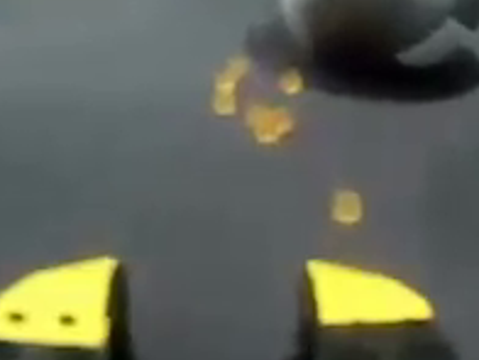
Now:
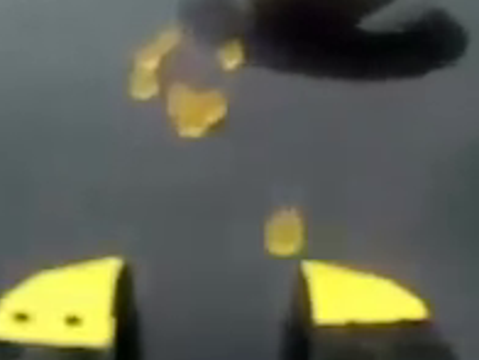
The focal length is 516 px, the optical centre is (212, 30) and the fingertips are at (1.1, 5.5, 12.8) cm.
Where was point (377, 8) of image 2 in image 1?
[413, 45]
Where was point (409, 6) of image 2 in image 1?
[438, 43]
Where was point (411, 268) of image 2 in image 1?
[422, 269]
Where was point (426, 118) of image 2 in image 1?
[450, 138]
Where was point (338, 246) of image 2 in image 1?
[368, 248]
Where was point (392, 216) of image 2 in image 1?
[419, 223]
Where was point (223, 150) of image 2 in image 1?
[292, 156]
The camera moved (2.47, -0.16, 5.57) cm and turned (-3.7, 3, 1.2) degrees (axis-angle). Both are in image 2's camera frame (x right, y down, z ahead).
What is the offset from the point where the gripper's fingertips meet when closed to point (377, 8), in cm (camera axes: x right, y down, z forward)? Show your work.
In image 1: (413, 45)
Lens distortion: too large to triangulate
Depth ≈ 26.4 cm
Right of the camera ≈ 8.8 cm
Down from the camera ≈ -1.2 cm
Offset = (right, down, depth) - fingertips = (8.8, -1.2, 26.4) - (1.1, 5.5, 12.8) = (7.7, -6.7, 13.6) cm
Would the fingertips close on that exact spot? no
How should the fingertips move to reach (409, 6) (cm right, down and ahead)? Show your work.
In image 1: (438, 43)
Lens distortion: too large to triangulate
Depth ≈ 26.7 cm
Right of the camera ≈ 10.8 cm
Down from the camera ≈ -1.3 cm
Offset = (right, down, depth) - fingertips = (10.8, -1.3, 26.7) - (1.1, 5.5, 12.8) = (9.7, -6.8, 13.9) cm
Would the fingertips close on that exact spot? no
